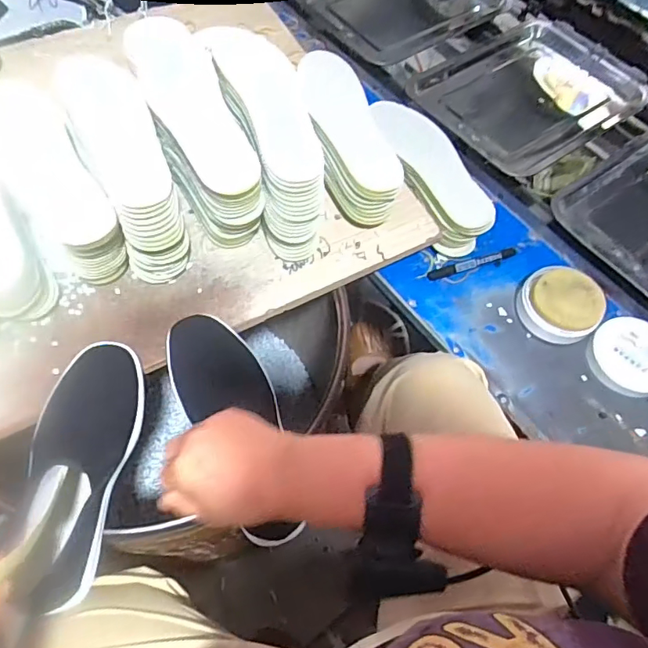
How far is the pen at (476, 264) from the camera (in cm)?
74.7
